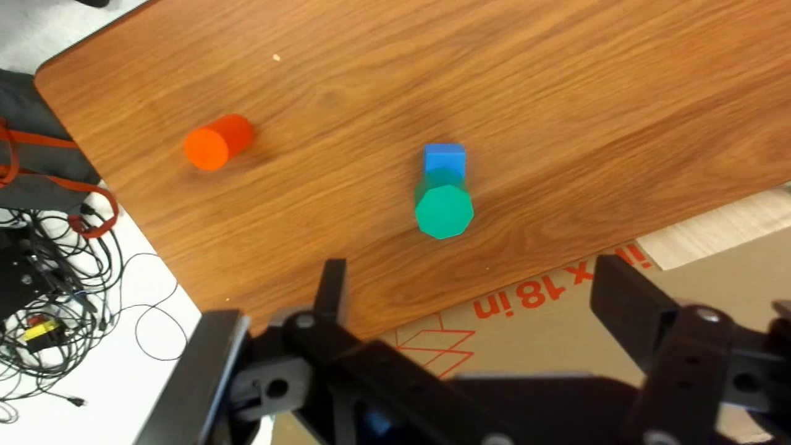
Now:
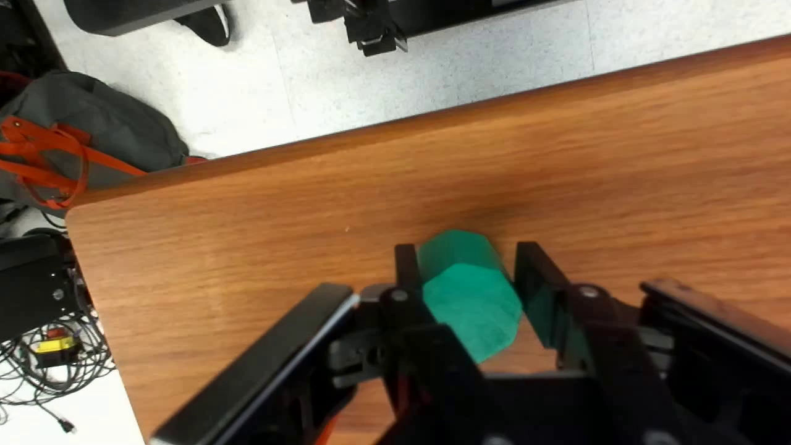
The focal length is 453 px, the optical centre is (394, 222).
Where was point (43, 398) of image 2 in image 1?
[46, 385]
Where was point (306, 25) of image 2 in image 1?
out of view
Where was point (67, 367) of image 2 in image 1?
[58, 348]
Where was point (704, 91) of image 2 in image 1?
out of view
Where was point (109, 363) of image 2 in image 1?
[97, 333]
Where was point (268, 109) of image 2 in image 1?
hidden
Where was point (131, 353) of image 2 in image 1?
[116, 168]
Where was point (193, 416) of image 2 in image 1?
on the gripper
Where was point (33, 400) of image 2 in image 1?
[37, 390]
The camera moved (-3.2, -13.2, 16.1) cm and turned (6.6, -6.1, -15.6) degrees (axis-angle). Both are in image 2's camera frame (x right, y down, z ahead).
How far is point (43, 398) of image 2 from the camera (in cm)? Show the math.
Same point in image 1: (46, 385)
Lens distortion: small
Without the rotation = (46, 385) rotated by (-6.6, 6.1, 15.6) degrees = (71, 339)
Disparity in y = 339 - 398 = -59 px
Pixels from centre = 339 - 222 = 117 px
Depth = (focal length · move down - pixels from centre · move ahead) / disparity = (453 · (-13.2) - 117 · 16.1) / (-59) = (-5979.6 - 1883.7) / (-59) = -7863.3 / (-59) = 133.3 cm
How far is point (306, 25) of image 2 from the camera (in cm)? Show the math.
Same point in image 1: out of view, so can't triangulate
Depth ≈ 93.1 cm
